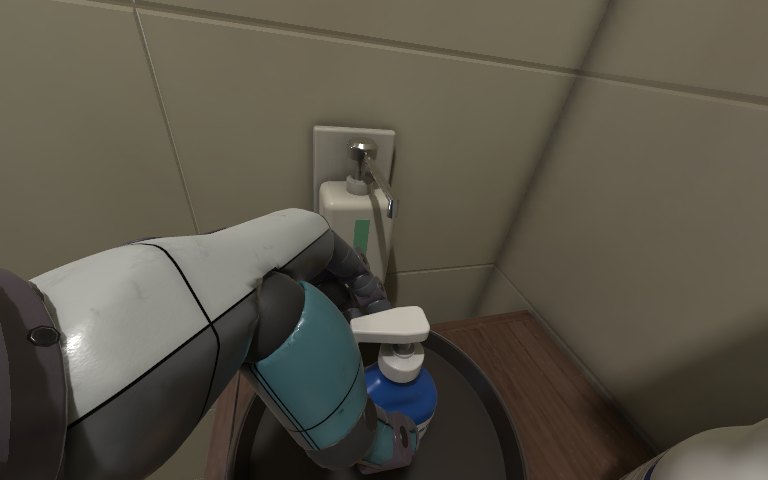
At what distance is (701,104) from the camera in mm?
247

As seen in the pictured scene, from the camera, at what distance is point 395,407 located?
209 millimetres

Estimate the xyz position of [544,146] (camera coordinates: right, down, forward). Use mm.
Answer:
(221, -129, 398)

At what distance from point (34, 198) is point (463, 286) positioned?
21.90 inches

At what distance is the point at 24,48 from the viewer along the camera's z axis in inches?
8.51

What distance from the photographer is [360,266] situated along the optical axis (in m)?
0.202

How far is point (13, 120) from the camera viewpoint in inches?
9.35

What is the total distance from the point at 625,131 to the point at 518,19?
16.2cm

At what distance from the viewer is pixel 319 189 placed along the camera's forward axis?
33.2cm

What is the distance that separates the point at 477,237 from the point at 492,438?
0.274 metres

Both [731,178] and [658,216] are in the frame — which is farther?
[658,216]

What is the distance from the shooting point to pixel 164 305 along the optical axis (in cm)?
6.4

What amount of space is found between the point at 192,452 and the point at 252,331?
76.7 cm

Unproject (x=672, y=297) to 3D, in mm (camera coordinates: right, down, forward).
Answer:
(274, 55, 273)

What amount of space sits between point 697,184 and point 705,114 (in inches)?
2.31

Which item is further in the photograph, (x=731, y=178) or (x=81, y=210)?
(x=81, y=210)

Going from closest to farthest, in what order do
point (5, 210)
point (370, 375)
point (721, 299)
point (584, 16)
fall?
point (370, 375)
point (721, 299)
point (5, 210)
point (584, 16)

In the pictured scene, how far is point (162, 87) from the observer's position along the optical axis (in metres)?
0.251

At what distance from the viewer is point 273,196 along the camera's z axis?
13.16 inches

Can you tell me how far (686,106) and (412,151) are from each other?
0.252 metres

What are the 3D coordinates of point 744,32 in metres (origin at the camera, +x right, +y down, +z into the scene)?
(0.277, -0.160, 0.222)

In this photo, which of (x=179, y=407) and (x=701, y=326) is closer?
(x=179, y=407)

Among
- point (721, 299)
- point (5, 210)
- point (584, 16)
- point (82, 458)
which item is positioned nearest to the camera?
point (82, 458)
